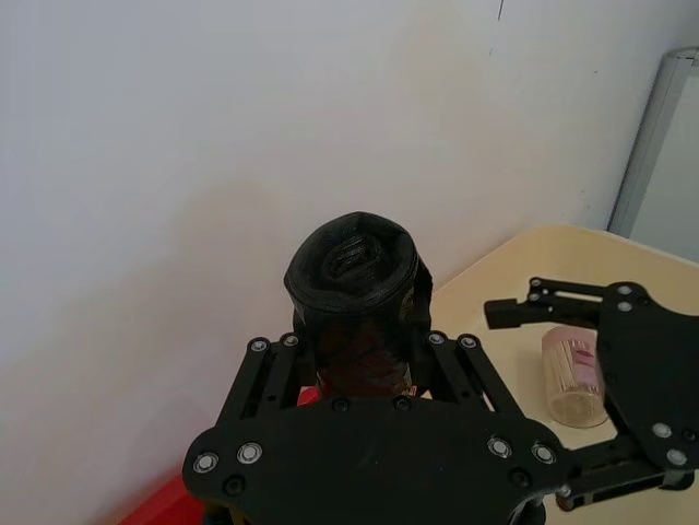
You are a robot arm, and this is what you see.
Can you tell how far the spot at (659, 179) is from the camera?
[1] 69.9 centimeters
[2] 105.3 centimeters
1
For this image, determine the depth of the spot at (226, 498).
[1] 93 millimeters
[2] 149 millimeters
1
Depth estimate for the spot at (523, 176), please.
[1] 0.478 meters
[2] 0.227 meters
1
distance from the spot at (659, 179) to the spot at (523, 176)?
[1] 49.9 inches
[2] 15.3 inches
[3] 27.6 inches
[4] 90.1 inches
2
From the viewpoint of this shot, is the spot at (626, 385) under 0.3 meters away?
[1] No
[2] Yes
2
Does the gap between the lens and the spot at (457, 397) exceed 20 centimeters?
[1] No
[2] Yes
1
